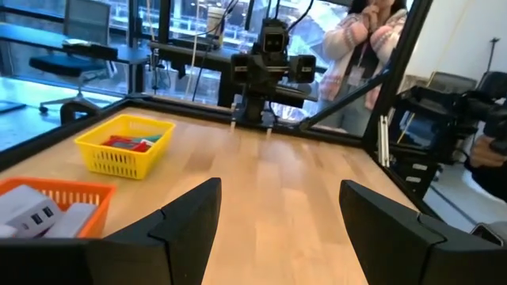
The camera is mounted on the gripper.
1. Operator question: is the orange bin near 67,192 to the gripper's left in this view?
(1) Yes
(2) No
1
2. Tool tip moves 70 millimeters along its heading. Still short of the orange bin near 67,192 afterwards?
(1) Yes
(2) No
1
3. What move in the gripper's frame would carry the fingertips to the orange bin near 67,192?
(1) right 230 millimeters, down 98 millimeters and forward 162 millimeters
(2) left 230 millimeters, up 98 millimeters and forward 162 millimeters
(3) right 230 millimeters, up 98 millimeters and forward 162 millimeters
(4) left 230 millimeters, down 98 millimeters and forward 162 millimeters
4
